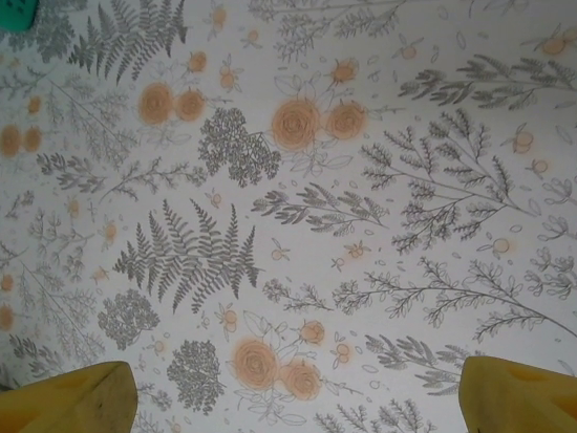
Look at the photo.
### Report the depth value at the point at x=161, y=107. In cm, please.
38 centimetres

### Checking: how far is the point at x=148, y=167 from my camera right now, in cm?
38 centimetres

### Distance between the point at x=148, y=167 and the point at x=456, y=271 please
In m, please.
0.28 metres

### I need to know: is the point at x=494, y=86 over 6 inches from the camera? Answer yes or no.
yes

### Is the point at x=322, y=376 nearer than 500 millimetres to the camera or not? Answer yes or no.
yes

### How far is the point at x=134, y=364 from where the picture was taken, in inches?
15 inches

